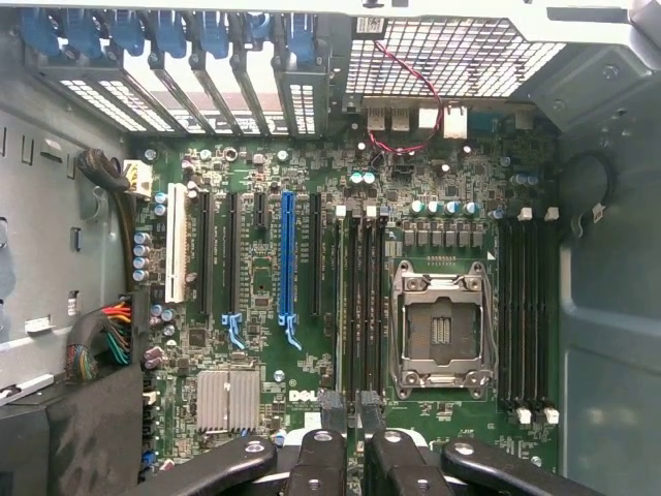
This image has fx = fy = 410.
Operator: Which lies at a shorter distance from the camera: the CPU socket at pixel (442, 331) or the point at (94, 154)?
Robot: The point at (94, 154) is closer to the camera.
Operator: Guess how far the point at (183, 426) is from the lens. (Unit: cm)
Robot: The camera is 30 cm from the point at (183, 426).
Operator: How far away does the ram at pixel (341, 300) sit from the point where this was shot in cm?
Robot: Its depth is about 30 cm.
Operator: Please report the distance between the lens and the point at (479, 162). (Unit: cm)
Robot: 31 cm.
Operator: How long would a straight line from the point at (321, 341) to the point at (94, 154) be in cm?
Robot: ~20 cm
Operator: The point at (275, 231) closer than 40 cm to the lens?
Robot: Yes.
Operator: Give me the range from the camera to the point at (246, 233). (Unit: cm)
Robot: Roughly 31 cm from the viewpoint.
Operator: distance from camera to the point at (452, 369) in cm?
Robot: The point at (452, 369) sits about 30 cm away.
